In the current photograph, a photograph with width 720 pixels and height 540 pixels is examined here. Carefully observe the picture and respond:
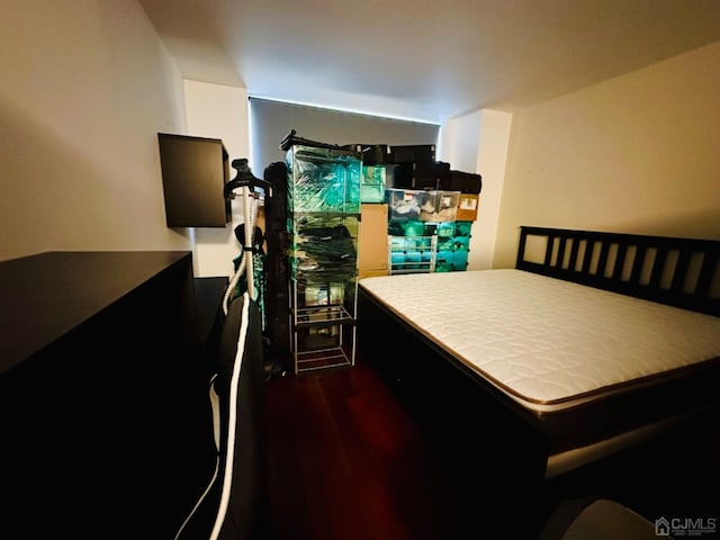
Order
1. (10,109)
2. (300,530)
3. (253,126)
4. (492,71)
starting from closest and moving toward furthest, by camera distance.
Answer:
1. (10,109)
2. (300,530)
3. (492,71)
4. (253,126)

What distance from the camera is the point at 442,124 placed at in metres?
3.21

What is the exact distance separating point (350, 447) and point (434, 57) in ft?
8.04

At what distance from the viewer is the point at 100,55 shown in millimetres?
1076

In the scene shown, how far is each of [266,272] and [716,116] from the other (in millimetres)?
3007

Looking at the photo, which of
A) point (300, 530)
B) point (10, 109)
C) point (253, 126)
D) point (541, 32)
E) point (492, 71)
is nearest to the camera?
point (10, 109)

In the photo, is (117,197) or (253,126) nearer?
(117,197)

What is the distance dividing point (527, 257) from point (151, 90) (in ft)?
10.9

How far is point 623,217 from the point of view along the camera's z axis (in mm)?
2074

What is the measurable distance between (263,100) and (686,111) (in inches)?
121

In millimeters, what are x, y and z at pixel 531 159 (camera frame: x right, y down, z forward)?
(1702, -1099, 2766)

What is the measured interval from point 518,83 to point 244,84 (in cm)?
224

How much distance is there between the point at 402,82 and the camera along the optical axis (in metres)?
2.24

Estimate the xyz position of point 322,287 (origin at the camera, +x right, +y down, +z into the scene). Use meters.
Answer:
(-0.32, 0.15, 2.33)

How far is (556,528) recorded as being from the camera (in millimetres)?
490

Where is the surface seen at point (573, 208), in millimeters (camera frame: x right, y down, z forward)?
(1840, -529, 2406)

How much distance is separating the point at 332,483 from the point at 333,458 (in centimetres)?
12

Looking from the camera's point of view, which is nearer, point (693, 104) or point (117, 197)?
point (117, 197)

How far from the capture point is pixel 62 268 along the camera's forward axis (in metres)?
0.56

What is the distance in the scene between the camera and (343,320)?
2174 millimetres

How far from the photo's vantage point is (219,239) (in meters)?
2.54

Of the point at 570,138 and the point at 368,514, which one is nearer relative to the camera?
the point at 368,514

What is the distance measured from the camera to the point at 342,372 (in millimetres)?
2115
